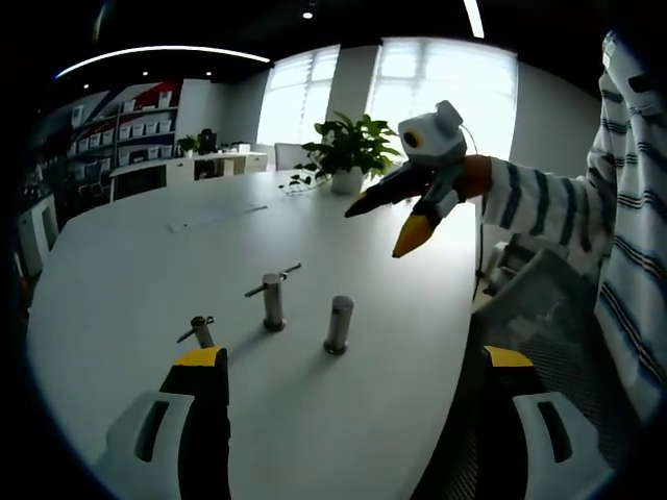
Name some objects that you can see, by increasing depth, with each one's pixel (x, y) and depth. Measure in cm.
1. metal T-handle pin: [199, 324]; 13.5 cm
2. metal cylinder: [336, 343]; 20.8 cm
3. metal cylinder: [274, 320]; 22.1 cm
4. green potted plant: [348, 152]; 81.6 cm
5. green potted plant: [189, 144]; 215.1 cm

